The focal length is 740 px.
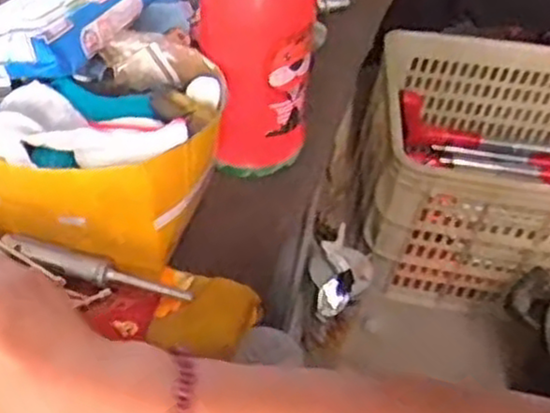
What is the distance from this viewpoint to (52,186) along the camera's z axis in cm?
42.9

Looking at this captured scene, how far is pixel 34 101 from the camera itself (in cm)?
45.0

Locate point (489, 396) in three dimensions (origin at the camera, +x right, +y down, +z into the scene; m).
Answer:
(0.099, 0.091, 0.392)

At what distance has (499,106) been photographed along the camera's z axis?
4.629 ft

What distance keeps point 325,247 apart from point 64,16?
600 millimetres

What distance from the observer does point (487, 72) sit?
1344 mm

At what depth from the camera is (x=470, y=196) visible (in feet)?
3.723

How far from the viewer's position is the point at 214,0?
0.495m

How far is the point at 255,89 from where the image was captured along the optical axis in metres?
0.519

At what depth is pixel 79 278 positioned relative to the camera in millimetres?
474

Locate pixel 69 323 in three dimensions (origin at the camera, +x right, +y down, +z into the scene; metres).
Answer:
(-0.104, 0.059, 0.363)

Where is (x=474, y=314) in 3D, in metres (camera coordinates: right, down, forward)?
(0.300, 0.166, 1.263)

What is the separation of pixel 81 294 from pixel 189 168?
10.9cm

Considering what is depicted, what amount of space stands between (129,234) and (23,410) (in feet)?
0.495

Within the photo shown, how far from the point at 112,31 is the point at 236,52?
87 millimetres

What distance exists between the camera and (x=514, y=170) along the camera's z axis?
1440 millimetres

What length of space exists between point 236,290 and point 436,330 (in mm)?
856
